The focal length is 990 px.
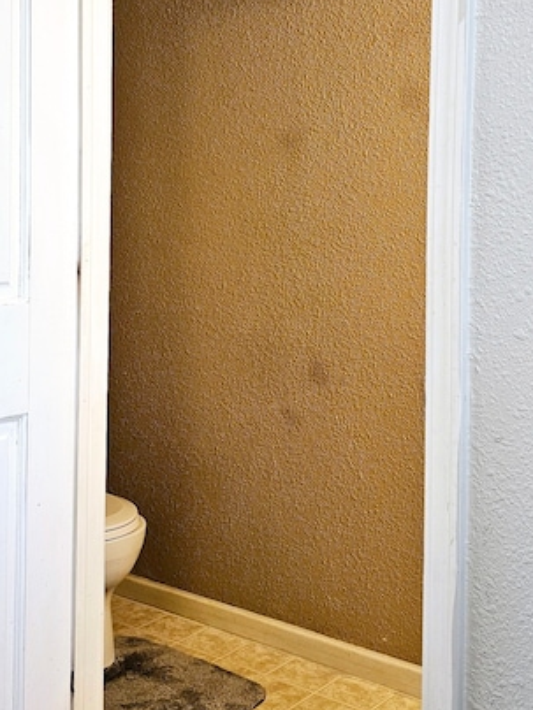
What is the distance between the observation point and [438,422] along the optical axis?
1317 mm

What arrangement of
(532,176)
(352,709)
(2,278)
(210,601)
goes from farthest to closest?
(210,601)
(352,709)
(2,278)
(532,176)

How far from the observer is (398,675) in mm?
2784

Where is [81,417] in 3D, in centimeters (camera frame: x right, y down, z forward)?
(-34, 11, 182)

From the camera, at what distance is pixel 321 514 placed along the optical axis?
2.92 m

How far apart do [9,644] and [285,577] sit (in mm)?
1414

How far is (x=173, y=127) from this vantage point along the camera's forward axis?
3.15m

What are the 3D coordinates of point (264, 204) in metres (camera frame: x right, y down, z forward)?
(-0.01, -0.45, 2.96)

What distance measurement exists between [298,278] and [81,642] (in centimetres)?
133

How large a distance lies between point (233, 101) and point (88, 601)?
167 centimetres

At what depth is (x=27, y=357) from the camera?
5.46 feet

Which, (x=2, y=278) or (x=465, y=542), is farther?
(x=2, y=278)

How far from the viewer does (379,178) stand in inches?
107

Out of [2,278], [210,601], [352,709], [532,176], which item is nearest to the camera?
[532,176]

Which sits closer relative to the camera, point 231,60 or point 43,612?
point 43,612

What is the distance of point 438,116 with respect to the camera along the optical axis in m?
1.27

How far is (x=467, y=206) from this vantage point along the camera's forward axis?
1264 mm

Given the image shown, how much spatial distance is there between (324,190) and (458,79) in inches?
62.0

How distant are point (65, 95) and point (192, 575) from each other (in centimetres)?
192

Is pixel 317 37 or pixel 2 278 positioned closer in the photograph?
pixel 2 278

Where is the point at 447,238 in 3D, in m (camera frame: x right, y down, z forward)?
(0.23, -0.15, 1.27)

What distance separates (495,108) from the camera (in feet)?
4.05

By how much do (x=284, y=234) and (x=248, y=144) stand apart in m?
0.30
